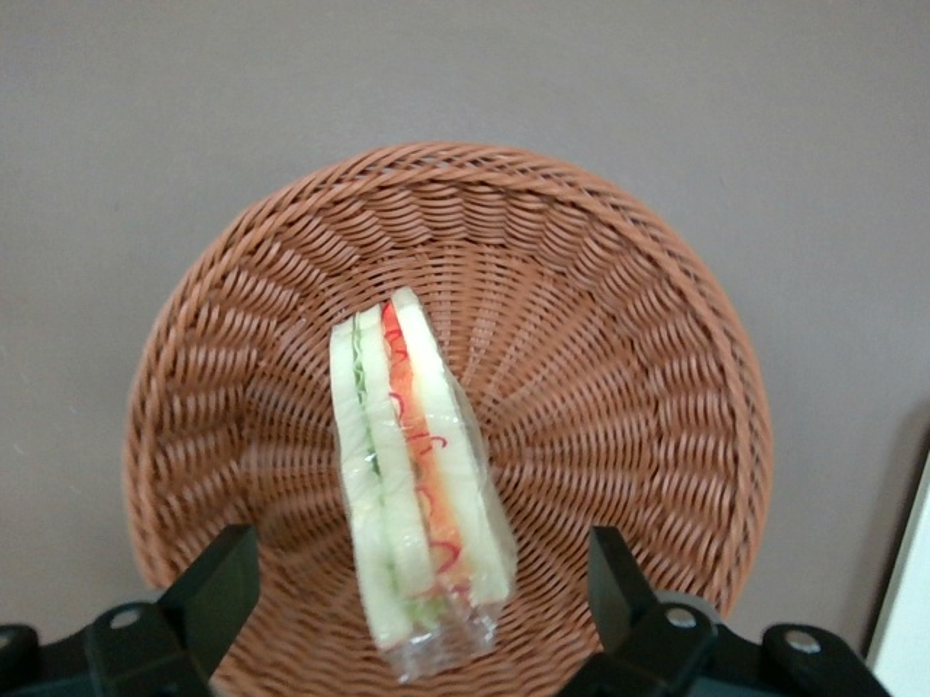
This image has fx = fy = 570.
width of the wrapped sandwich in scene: 5 cm
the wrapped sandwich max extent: 15 cm
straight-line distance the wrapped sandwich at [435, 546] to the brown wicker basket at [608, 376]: 14 cm
